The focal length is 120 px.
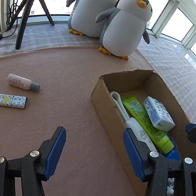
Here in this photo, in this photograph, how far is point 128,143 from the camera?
10.0cm

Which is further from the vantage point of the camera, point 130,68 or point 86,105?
point 130,68

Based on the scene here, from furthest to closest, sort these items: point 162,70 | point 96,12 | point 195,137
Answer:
point 162,70
point 96,12
point 195,137

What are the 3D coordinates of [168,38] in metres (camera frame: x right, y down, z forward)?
(0.624, -0.524, 0.878)

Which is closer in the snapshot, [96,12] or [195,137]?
[195,137]

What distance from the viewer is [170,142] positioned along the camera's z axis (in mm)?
210

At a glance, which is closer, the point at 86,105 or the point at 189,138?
the point at 189,138

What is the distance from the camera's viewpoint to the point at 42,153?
7.5 centimetres

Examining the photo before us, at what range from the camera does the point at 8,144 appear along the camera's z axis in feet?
0.499

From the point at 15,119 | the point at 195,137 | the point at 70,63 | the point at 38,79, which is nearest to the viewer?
the point at 195,137

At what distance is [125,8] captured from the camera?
0.861 feet

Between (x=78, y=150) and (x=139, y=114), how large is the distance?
5.65 inches

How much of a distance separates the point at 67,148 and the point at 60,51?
0.253 metres

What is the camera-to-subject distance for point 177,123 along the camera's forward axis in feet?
0.825

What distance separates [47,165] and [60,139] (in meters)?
0.033

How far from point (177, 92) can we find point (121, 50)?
0.895 feet

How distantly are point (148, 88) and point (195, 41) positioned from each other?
4.578 feet

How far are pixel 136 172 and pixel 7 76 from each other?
28.4 cm

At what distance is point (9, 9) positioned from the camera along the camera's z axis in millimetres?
233

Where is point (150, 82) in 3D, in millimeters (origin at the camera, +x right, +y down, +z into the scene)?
(137, -40, 303)

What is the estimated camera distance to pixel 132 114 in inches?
9.91

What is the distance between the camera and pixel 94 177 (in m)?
0.171

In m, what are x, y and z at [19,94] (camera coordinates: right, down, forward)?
(-0.151, -0.006, 0.207)
